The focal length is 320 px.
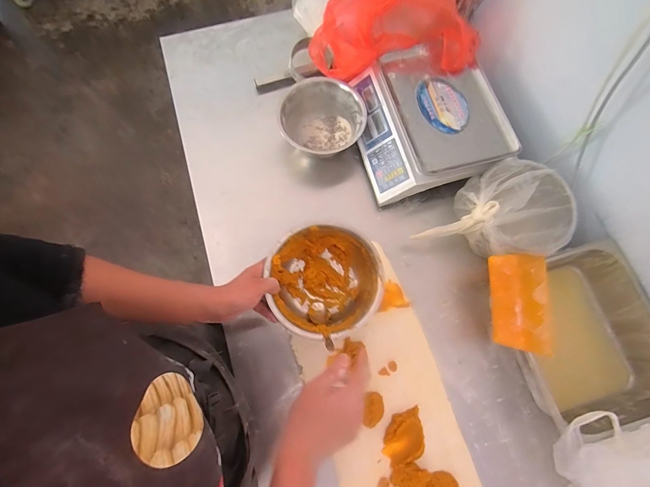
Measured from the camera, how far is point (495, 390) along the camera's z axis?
672 millimetres

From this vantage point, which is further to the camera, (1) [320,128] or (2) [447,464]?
(1) [320,128]

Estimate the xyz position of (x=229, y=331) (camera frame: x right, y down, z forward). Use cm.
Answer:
(-25.2, 23.2, 85.2)

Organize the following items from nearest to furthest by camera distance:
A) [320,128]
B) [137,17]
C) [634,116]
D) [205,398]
[205,398], [634,116], [320,128], [137,17]

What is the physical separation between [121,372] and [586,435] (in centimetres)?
73.3

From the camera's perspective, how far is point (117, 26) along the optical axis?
6.785 ft

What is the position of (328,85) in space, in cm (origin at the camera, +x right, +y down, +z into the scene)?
(0.7, -38.5, 78.6)

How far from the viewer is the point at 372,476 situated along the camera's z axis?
2.016 ft

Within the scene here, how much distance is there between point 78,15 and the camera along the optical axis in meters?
2.023

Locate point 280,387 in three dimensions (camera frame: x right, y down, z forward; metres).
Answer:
(-0.093, 0.302, 0.676)

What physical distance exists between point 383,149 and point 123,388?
67.1 cm

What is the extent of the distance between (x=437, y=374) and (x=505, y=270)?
0.814 feet

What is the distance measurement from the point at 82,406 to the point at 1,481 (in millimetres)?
86

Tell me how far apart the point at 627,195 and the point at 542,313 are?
29.6 centimetres

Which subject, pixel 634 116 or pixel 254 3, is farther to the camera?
pixel 254 3

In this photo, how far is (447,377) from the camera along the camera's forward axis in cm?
68.2

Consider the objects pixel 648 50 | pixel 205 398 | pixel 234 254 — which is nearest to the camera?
pixel 205 398

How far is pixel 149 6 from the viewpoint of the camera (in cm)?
216.3

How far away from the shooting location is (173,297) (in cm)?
46.6

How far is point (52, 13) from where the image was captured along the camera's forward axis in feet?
6.604

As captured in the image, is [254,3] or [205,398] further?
[254,3]

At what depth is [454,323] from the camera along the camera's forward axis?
2.334 ft

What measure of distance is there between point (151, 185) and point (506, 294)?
5.343 ft
